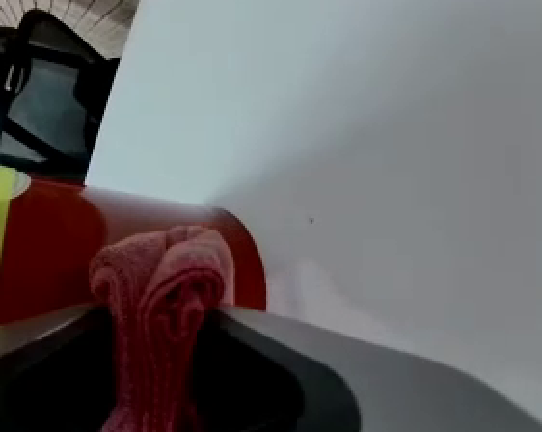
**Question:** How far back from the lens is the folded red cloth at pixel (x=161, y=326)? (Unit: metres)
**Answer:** 0.087 metres.

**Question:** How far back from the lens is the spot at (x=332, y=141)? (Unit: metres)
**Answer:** 0.163 metres.

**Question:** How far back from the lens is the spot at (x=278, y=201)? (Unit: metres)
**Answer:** 0.185 metres.

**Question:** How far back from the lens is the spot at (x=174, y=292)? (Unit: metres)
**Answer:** 0.088 metres.

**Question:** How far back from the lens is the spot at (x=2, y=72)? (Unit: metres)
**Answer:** 0.425 metres.

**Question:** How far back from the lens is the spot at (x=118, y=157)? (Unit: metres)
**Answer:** 0.402 metres.

